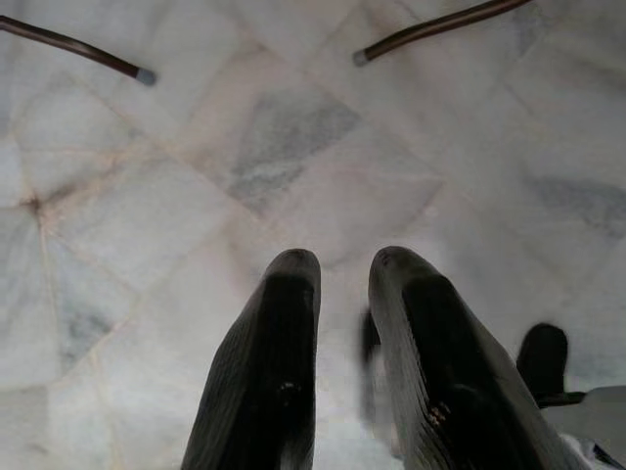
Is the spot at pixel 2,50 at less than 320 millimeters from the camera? no
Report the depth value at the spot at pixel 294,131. approximately 70 centimeters
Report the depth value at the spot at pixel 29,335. approximately 69 centimeters
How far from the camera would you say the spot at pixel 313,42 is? approximately 72 centimeters
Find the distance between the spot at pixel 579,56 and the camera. approximately 77 centimeters
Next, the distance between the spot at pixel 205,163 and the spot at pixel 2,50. approximately 50 centimeters
